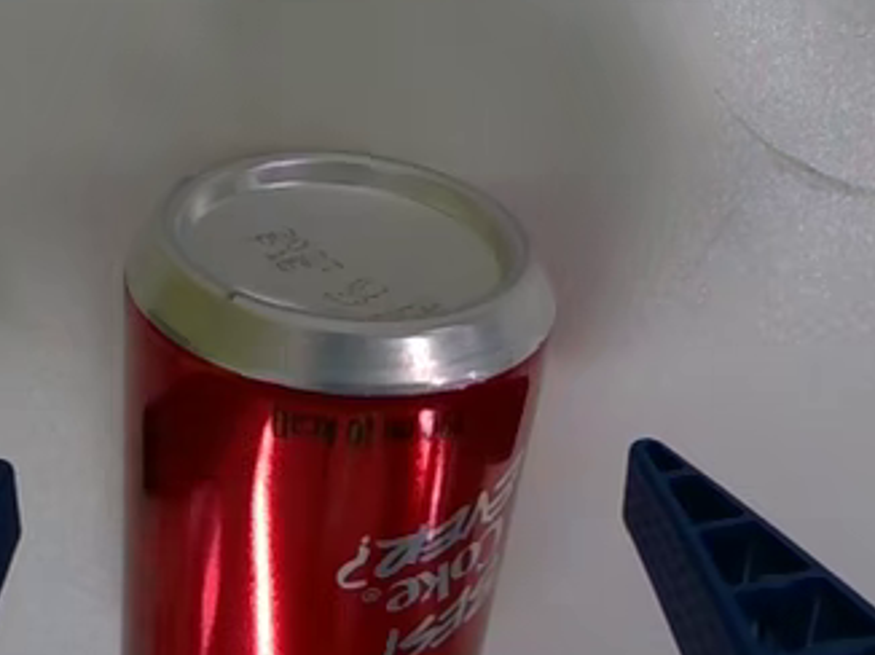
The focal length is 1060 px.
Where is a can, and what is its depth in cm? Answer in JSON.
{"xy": [328, 578], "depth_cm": 11.4}
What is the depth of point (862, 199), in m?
0.142
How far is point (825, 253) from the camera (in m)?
0.146
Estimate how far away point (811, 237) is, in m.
0.145
